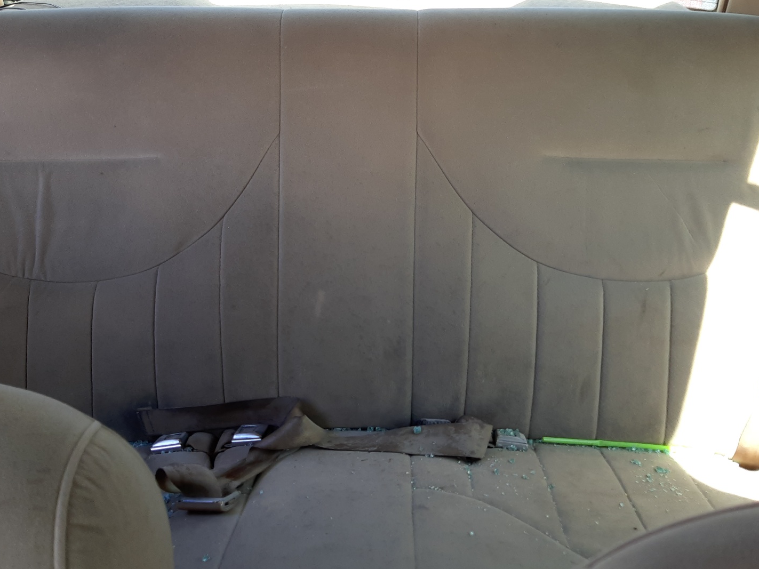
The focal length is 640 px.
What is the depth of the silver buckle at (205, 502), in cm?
86.0
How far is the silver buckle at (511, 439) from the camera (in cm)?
95.0
